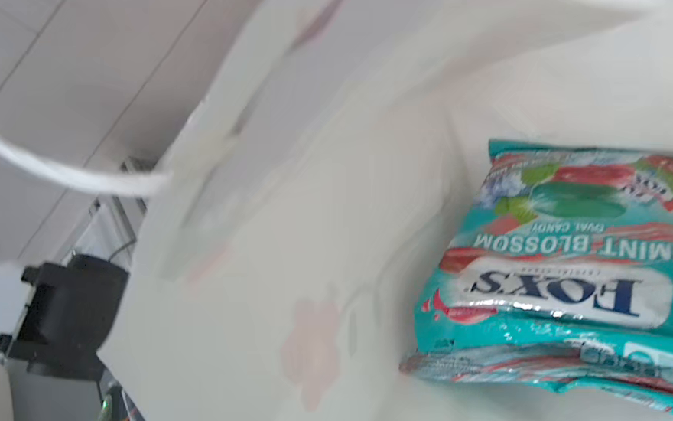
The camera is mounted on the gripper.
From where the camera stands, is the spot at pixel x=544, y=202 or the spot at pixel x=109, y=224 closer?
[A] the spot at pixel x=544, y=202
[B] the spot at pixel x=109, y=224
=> [A]
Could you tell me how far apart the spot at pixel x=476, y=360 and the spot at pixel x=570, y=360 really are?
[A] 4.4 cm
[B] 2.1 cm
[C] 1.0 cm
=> [A]
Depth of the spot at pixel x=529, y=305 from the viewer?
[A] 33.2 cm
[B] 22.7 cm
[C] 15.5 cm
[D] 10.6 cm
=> [B]
